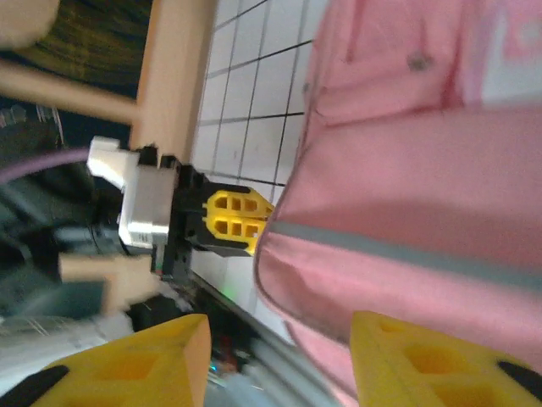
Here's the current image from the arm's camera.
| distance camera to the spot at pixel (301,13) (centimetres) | 48 |
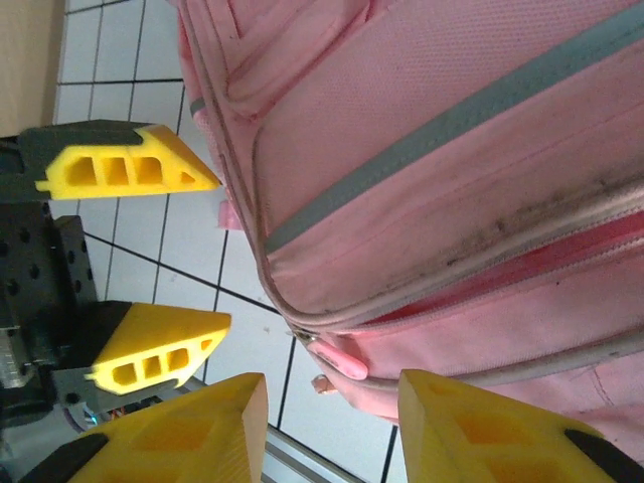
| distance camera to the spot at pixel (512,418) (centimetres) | 7 |
